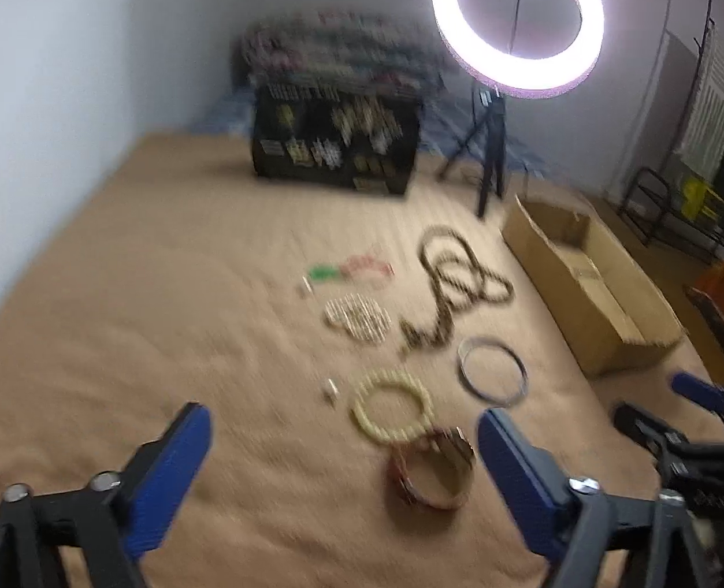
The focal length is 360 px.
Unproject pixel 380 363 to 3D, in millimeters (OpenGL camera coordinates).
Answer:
(15, -56, -283)

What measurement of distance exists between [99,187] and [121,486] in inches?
21.47

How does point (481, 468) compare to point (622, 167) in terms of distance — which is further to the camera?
point (622, 167)

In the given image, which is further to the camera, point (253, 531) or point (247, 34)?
point (247, 34)

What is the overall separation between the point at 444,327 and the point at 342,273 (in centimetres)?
11.3

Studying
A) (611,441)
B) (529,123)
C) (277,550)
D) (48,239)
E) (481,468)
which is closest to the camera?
(277,550)

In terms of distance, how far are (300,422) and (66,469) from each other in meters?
0.181

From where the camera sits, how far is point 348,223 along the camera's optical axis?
42.9 centimetres

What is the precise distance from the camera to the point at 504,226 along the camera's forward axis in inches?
18.33

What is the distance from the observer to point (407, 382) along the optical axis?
0.269 m

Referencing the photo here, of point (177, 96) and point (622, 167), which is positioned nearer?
point (177, 96)

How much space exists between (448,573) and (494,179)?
1.985 feet

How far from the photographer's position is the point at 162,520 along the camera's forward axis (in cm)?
6.5

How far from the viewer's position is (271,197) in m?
0.451

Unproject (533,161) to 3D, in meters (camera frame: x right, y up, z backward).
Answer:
(0.501, 0.388, -0.902)

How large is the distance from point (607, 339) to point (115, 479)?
360 millimetres

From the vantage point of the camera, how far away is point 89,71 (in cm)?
32.7

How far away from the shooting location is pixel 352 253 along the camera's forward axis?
0.383 m

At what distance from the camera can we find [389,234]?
1.399 feet

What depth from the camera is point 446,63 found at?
3.340ft

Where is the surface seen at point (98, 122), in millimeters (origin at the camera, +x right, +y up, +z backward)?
(-402, 277, -393)

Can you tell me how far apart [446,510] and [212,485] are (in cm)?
15.4

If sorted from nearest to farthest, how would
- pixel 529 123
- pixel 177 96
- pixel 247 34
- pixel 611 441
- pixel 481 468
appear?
pixel 481 468 < pixel 611 441 < pixel 177 96 < pixel 247 34 < pixel 529 123
